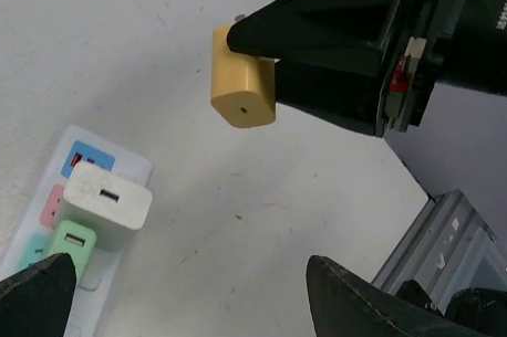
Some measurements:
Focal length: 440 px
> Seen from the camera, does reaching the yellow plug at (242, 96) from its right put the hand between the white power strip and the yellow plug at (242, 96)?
no
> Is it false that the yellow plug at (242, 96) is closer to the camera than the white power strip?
no
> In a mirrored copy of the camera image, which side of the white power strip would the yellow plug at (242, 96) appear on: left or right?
left
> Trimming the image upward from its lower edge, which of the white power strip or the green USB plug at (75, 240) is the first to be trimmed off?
the green USB plug
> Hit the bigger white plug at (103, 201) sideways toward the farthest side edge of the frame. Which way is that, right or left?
right
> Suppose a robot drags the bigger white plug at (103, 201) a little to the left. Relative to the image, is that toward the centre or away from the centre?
away from the centre
